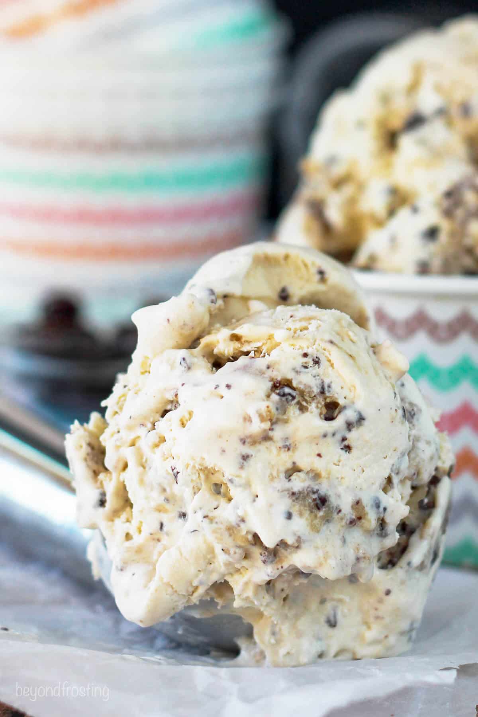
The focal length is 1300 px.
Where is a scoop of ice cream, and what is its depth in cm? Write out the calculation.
Pixel: (259, 456)
Edge pixels: (264, 247), (267, 657)
Span in pixels = √((267 − 264)² + (657 − 247)²) = 410 px
True span ≈ 7.0 cm
Depth = focal length × true span ÷ span in pixels = 1300 × 7.0 ÷ 410 = 22.2 cm
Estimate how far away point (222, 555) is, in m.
0.217
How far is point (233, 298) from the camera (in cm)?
23.7
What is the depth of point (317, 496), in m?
0.216
